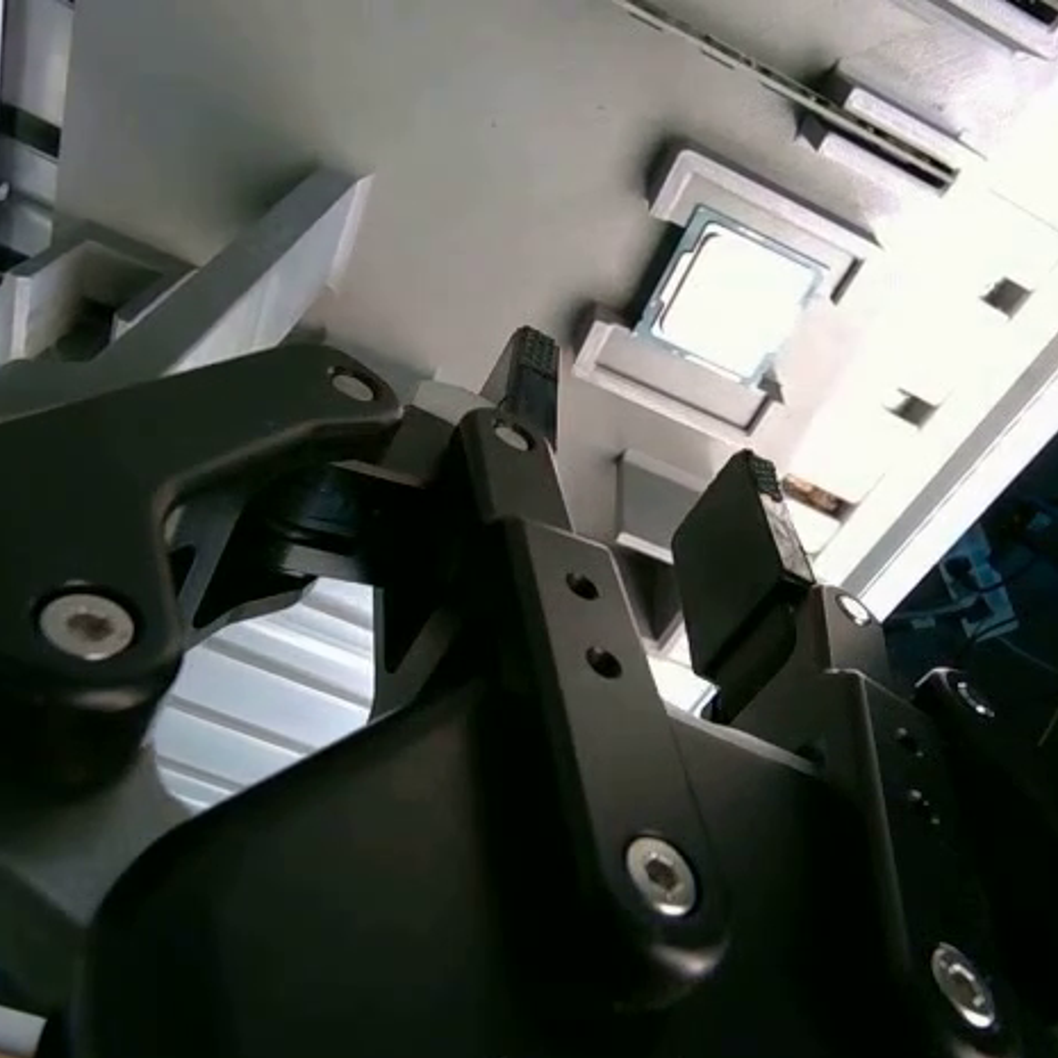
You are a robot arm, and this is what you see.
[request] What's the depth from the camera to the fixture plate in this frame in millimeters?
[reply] Maybe 225 millimetres.
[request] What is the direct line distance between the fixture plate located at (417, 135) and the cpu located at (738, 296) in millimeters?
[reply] 91 millimetres or so.
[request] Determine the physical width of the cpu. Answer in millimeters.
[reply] 37 millimetres or so.
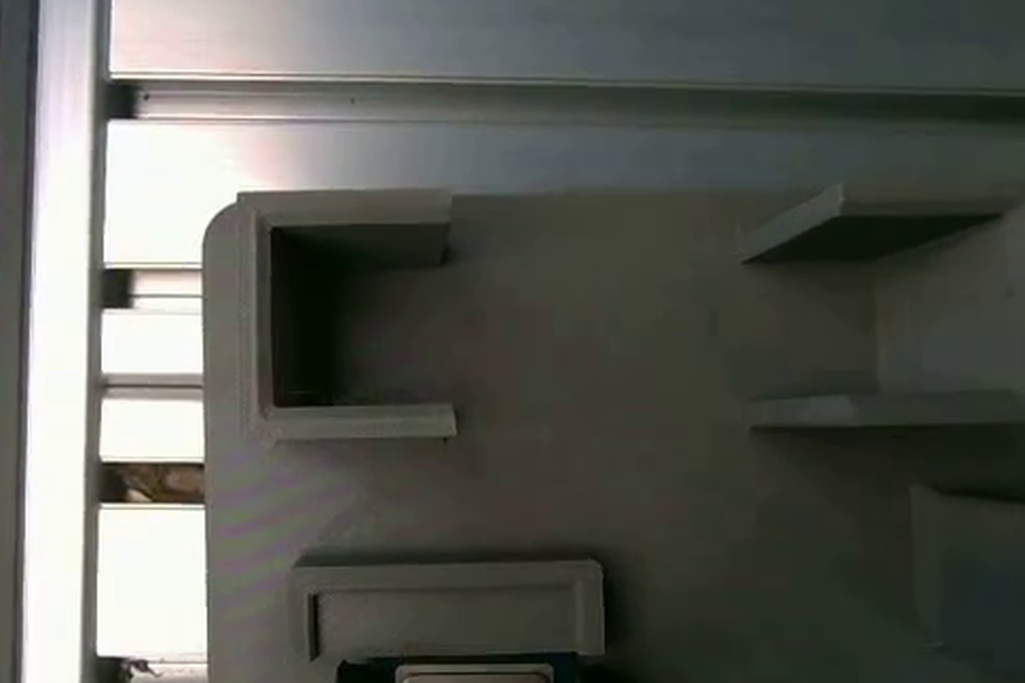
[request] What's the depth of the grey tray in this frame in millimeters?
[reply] Maybe 167 millimetres.
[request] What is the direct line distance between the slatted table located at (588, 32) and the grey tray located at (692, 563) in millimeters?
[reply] 113 millimetres or so.
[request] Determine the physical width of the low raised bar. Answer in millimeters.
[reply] 17 millimetres or so.
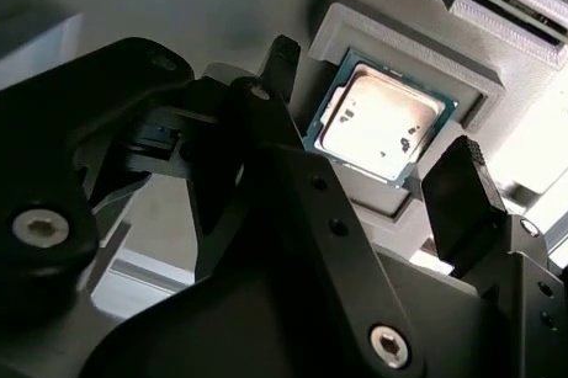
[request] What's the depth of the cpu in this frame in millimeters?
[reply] Maybe 151 millimetres.
